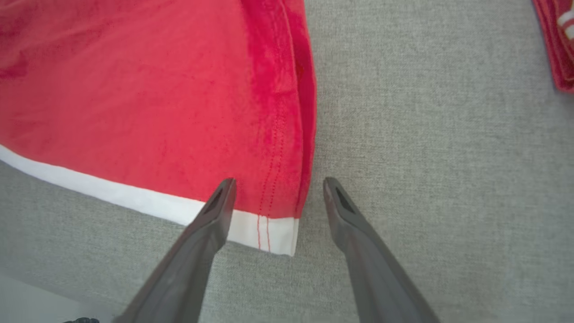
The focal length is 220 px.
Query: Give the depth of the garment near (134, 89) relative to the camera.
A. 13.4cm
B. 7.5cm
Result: A
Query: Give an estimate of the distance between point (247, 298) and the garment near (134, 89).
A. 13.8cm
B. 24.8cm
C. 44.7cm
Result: A
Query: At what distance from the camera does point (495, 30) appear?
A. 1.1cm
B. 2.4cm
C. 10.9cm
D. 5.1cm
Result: C
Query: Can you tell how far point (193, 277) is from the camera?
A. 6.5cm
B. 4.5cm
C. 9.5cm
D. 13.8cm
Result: A
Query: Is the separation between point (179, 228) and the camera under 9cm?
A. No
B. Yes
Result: A
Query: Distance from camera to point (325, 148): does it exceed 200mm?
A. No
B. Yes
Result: A
